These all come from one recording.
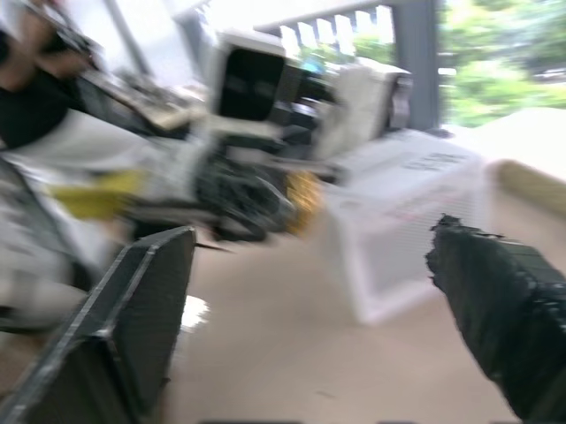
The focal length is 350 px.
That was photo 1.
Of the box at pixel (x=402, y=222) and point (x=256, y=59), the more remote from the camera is the box at pixel (x=402, y=222).
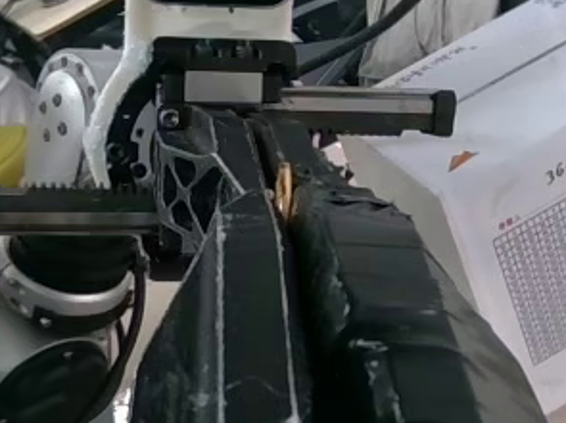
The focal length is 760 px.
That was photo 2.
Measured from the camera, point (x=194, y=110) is 0.16 metres away.
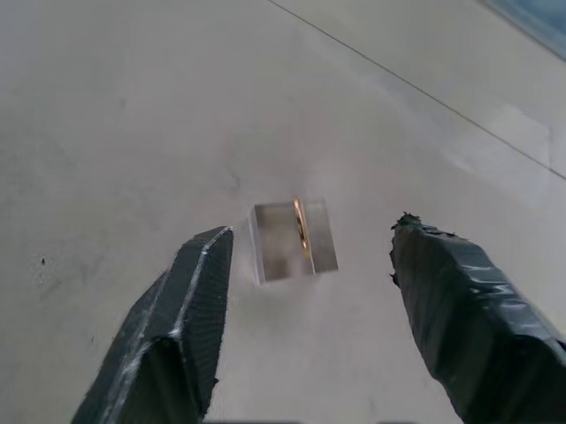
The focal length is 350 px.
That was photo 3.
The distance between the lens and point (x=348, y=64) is 0.20 metres.
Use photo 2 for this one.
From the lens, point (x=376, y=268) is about 0.07 metres away.
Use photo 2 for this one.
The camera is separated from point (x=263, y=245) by 0.07 metres.
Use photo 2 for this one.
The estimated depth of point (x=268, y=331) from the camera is 0.06 metres.
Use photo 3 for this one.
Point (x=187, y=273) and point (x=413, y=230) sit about 0.06 metres from each other.
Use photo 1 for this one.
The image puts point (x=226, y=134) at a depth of 0.21 metres.
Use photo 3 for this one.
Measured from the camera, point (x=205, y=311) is 0.07 metres away.
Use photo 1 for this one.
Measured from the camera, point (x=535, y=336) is 0.06 metres away.
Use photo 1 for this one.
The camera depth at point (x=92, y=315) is 0.06 metres.
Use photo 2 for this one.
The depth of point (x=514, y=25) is 0.40 metres.
